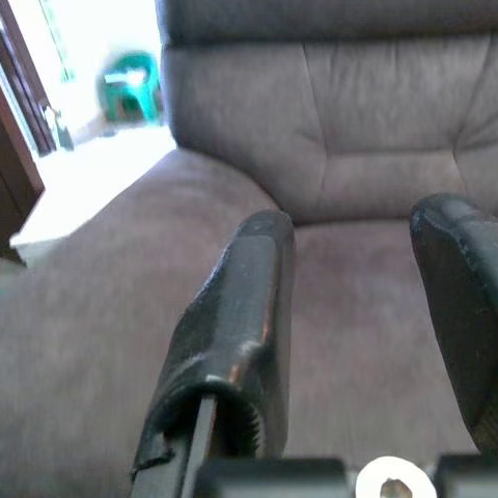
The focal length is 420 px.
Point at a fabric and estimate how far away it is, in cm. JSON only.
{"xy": [348, 130], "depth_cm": 74.3}
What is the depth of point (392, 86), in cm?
72.8
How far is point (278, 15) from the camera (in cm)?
70.8
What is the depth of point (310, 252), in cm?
70.8
